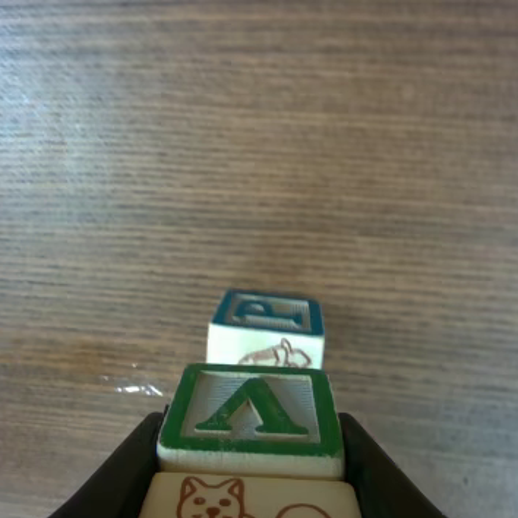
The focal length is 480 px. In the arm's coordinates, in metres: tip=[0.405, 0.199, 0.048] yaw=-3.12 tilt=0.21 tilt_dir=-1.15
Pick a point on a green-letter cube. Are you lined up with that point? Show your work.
Green-letter cube: pixel (255, 407)
Where the gripper would land: (248, 436)
Gap right in the image ≈ 0.001 m
Gap up in the image ≈ 0.009 m
Image right, in the arm's axes = (cos(yaw), sin(yaw)) = (cos(-3.12), sin(-3.12)) = (-1.000, -0.022)
Image up, in the arm's axes = (-sin(yaw), cos(yaw)) = (0.022, -1.000)
Move = gap right * image right + gap up * image up = 0.001 * (-1.000, -0.022) + 0.009 * (0.022, -1.000) = (-0.001, -0.009) m
Target = tip + move = (0.405, 0.199) + (-0.001, -0.009) = (0.404, 0.190) m
Distance to move = sqrt((-0.001)^2 + (-0.009)^2) = 0.009 m
Lined up (within 0.02 m)? 0.009 < 0.02, so yes
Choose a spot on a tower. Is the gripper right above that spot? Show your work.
Tower: pixel (267, 329)
Where the gripper would land: (248, 436)
Gap right in the image ≈ 0.001 m
Gap up in the image ≈ 0.010 m
Image right, in the arm's axes = (cos(yaw), sin(yaw)) = (cos(-3.12), sin(-3.12)) = (-1.000, -0.022)
Image up, in the arm's axes = (-sin(yaw), cos(yaw)) = (0.022, -1.000)
Move = gap right * image right + gap up * image up = 0.001 * (-1.000, -0.022) + 0.010 * (0.022, -1.000) = (-0.001, -0.010) m
Target = tip + move = (0.405, 0.199) + (-0.001, -0.010) = (0.404, 0.189) m
Distance to move = sqrt((-0.001)^2 + (-0.010)^2) = 0.010 m
Lined up (within 0.02 m)? 0.010 < 0.02, so yes
